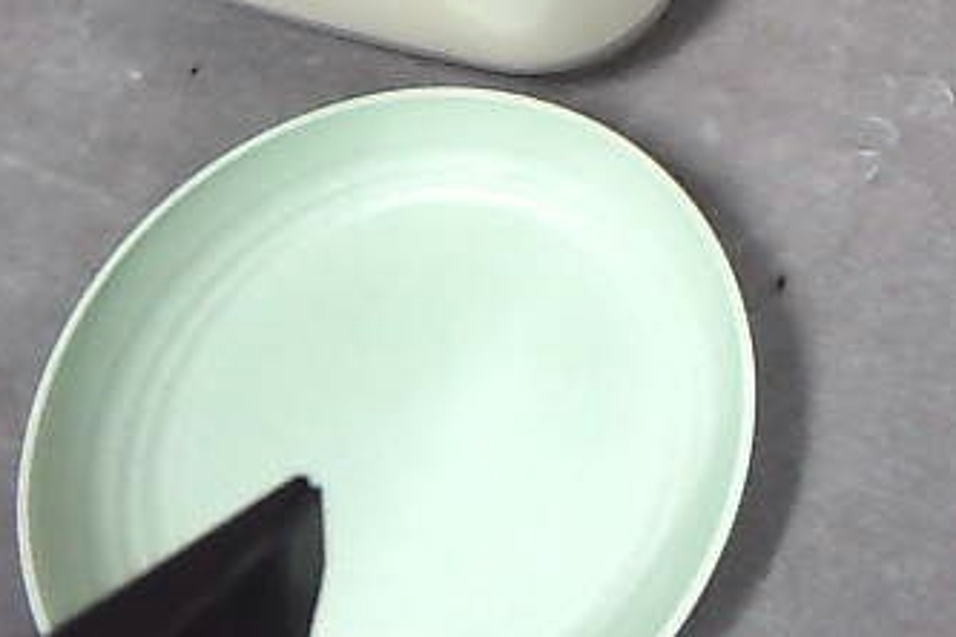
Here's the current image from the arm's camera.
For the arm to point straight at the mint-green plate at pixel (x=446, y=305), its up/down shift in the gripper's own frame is 9.4 centimetres down.
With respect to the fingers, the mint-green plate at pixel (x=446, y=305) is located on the left.
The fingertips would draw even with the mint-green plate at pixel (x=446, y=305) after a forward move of 23.9 centimetres.
